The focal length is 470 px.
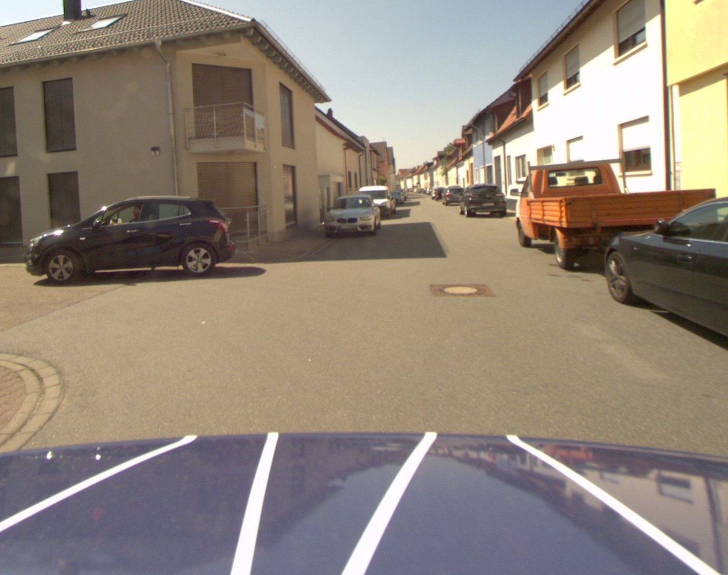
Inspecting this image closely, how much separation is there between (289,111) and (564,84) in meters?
9.84

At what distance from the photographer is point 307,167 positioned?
18.9 m

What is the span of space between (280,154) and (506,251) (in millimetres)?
7477

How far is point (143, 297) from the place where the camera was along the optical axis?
759 centimetres

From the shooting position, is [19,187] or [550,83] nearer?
[19,187]

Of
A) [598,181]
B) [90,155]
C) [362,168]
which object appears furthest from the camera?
[362,168]

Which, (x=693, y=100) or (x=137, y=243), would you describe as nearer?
(x=137, y=243)

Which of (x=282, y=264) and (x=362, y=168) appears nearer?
(x=282, y=264)

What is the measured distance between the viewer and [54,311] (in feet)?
22.2

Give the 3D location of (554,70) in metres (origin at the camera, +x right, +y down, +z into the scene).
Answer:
(7.11, -8.28, 18.31)

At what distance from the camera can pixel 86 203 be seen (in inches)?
490

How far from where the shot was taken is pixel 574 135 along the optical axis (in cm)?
1688

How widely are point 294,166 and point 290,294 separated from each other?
33.5ft

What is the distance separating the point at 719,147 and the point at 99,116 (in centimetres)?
1430

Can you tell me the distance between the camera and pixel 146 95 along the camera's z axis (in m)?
11.6

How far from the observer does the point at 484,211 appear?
76.5ft

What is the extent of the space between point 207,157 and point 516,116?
19.8 m

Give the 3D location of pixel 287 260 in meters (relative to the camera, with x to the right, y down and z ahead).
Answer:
(-2.04, -0.69, 12.02)

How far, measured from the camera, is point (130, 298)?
7565 millimetres

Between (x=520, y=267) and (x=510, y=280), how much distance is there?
157 centimetres

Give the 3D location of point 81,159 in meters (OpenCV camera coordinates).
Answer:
(-8.40, -3.66, 12.17)

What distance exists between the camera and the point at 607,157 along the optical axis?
14.5 meters

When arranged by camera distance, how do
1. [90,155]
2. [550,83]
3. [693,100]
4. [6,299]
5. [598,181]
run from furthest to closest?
[550,83] → [90,155] → [598,181] → [693,100] → [6,299]
